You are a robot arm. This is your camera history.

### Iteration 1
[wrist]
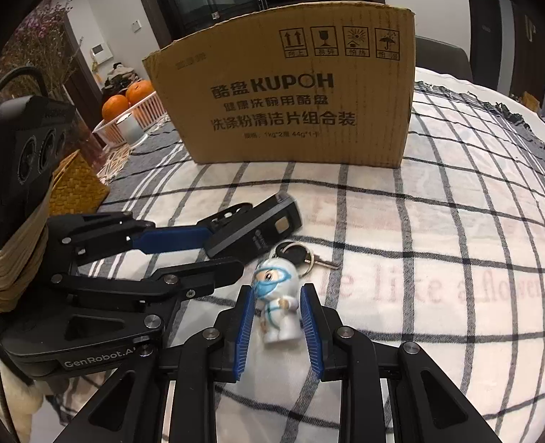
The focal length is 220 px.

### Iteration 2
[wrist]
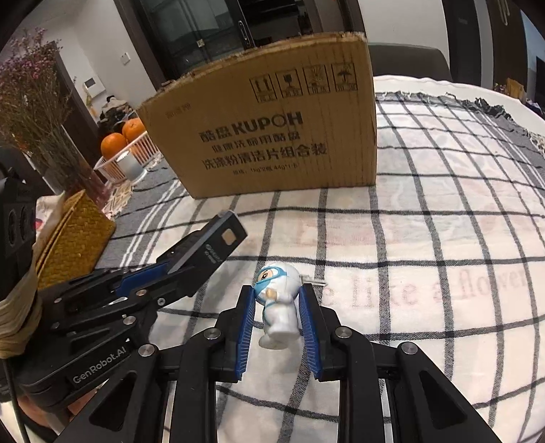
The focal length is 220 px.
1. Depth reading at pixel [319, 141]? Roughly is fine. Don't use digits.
seven inches
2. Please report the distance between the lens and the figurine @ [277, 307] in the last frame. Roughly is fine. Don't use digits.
four inches
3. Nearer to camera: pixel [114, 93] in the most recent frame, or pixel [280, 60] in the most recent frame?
pixel [280, 60] in the most recent frame
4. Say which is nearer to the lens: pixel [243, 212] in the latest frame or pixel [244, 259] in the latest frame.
pixel [244, 259] in the latest frame
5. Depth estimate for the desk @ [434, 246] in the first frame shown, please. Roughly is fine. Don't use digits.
five inches
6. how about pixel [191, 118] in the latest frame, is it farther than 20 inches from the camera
no
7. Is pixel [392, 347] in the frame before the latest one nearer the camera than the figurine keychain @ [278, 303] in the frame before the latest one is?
yes
